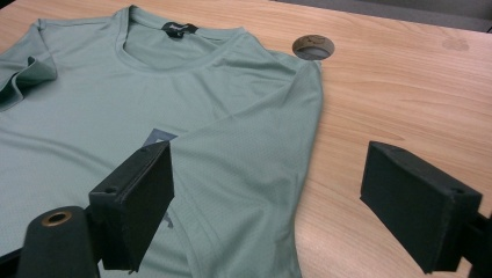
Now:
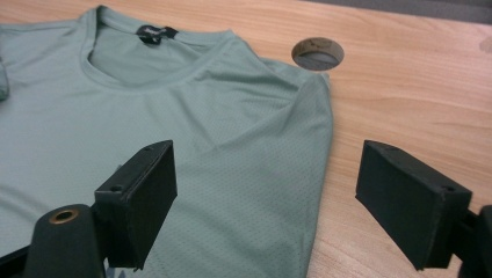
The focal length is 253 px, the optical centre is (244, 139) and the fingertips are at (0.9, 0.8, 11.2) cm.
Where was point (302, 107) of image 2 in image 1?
[298, 85]
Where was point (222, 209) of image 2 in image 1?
[236, 157]
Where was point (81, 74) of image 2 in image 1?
[118, 60]
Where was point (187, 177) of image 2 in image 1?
[209, 136]
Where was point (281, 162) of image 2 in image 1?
[282, 125]
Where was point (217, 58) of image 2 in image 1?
[231, 49]
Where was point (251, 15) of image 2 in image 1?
[259, 16]
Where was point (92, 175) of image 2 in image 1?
[131, 137]
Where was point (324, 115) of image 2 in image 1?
[316, 91]
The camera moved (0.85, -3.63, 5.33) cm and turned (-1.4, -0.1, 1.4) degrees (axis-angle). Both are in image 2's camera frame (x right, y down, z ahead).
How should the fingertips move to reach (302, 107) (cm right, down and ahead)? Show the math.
In image 1: (298, 85)
Lens distortion: small
Without the rotation = (298, 85) rotated by (1.4, 0.1, -1.4) degrees = (297, 77)
Shift in y = 77 - 107 = -30 px
Pixels from centre = 77 - 139 = -62 px
Depth = (focal length × move down - pixels from centre × move ahead) / shift = (253 × (-3.63) - (-62) × 5.33) / (-30) = (-918.39 - (-330.46)) / (-30) = -587.93 / (-30) = 19.6 cm
Right of the camera = (x - centre x) × depth / focal length = (302 - 244) × 19.6 / 253 = 4.5 cm
Down from the camera = (y - centre y) × depth / focal length = (107 - 139) × 19.6 / 253 = -2.5 cm
From the fingertips = (right, down, depth) - fingertips = (4.5, -2.5, 19.6) - (0.9, 0.8, 11.2) = (3.6, -3.3, 8.4) cm
Between the fingers? no
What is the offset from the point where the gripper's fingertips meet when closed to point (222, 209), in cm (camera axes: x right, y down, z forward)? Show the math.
In image 1: (236, 157)
Lens distortion: small
Without the rotation = (236, 157) rotated by (1.4, 0.1, -1.4) degrees = (237, 151)
Shift in y = 151 - 209 = -58 px
Pixels from centre = 151 - 139 = 12 px
Depth = (focal length × move down - pixels from centre × move ahead) / shift = (253 × (-3.63) - 12 × 5.33) / (-58) = (-918.39 - 63.96) / (-58) = -982.35 / (-58) = 16.9 cm
Right of the camera = (x - centre x) × depth / focal length = (222 - 244) × 16.9 / 253 = -1.5 cm
Down from the camera = (y - centre y) × depth / focal length = (209 - 139) × 16.9 / 253 = 4.7 cm
From the fingertips = (right, down, depth) - fingertips = (-1.5, 4.7, 16.9) - (0.9, 0.8, 11.2) = (-2.4, 3.9, 5.7) cm
Between the fingers? no
